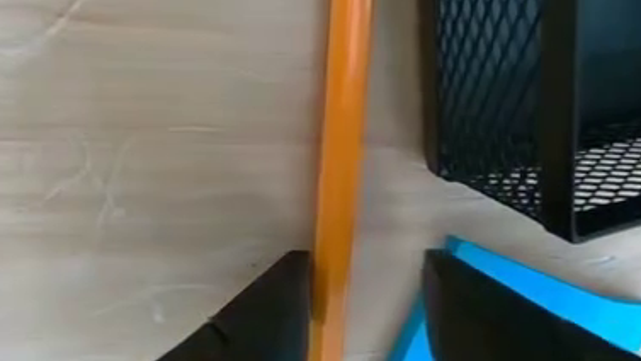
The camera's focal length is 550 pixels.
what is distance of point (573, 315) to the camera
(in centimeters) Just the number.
12.7
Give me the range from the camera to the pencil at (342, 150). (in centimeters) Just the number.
9.6
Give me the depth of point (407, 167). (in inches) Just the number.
4.1
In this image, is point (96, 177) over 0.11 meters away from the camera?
no
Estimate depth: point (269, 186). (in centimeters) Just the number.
9.7
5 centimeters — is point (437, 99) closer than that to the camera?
no
